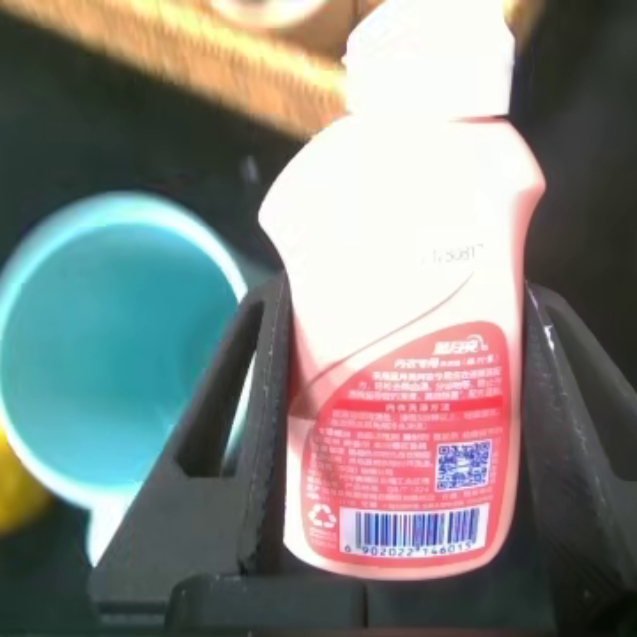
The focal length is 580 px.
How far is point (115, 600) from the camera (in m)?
0.06
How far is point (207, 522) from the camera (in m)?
0.07
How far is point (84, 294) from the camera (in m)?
0.17
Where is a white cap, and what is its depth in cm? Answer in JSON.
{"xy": [429, 53], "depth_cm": 8.9}
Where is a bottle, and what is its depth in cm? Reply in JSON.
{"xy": [402, 200], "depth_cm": 9.1}
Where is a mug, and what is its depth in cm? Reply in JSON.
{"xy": [119, 292], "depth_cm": 18.5}
